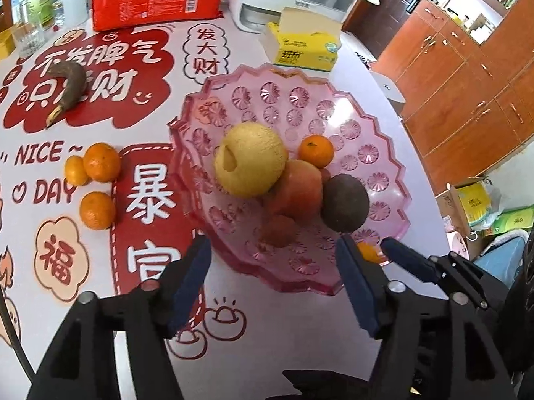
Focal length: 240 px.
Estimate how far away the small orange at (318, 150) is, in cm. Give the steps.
Actual size ≈ 4.4 cm
Edge pixels: (301, 142), (333, 158)
Size in pixels = sqrt((333 - 301)^2 + (158 - 142)^2) = 36 px
Distance = focal length * actual size / size in pixels = 240 * 4.4 / 36 = 29.3 cm
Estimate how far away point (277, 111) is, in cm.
30.5
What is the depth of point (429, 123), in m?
1.462
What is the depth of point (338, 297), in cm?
24.2
